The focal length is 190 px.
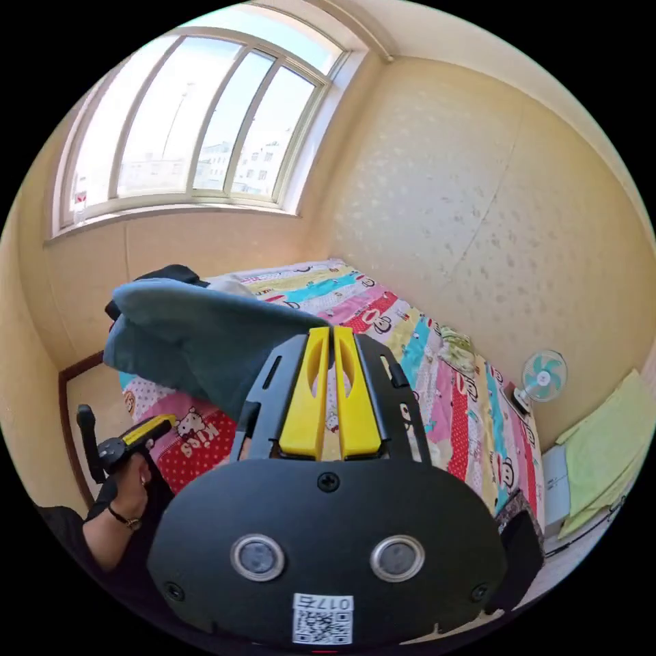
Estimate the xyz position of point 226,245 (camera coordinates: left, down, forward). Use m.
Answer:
(0.660, -0.594, 1.065)

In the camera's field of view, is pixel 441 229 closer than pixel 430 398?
No

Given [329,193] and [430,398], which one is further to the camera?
[329,193]

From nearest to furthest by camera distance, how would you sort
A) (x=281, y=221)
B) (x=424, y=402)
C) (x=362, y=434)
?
(x=362, y=434) < (x=424, y=402) < (x=281, y=221)

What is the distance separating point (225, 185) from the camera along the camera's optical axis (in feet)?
3.14

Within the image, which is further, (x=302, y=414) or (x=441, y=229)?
(x=441, y=229)

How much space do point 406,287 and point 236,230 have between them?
127.9 centimetres

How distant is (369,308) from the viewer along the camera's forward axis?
41.74 inches

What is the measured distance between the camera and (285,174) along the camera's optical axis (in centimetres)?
121.3

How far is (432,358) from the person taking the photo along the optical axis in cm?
91.1

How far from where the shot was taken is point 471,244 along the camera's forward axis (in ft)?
3.21

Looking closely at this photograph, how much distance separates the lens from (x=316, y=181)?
126.0 cm

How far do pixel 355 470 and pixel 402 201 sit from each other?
5.203 ft

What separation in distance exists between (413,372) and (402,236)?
1014mm

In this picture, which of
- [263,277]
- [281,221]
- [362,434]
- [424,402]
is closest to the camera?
[362,434]

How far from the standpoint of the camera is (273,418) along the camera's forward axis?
0.219ft

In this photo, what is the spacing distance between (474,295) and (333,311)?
1.03 metres

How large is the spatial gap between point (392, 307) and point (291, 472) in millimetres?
1250

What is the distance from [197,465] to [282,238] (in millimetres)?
1527

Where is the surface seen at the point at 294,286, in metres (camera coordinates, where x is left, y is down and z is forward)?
(0.167, -0.257, 0.958)

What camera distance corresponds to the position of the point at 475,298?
1.08m

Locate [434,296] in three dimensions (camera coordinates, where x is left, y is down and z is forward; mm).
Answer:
(-792, -288, 1248)

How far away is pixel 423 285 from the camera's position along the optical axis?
1.27 m
